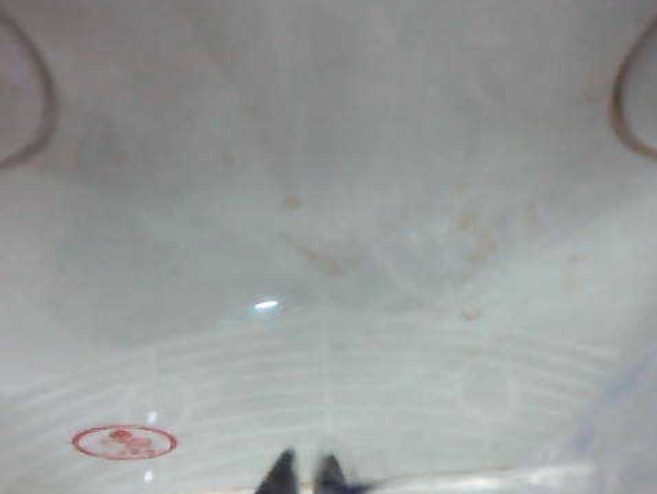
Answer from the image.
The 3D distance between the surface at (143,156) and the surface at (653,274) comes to 94 mm.
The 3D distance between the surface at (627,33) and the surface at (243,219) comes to 59 mm.
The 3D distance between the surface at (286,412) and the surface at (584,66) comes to 113 mm.
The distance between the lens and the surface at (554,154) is 89 mm.
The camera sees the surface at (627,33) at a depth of 73 mm.
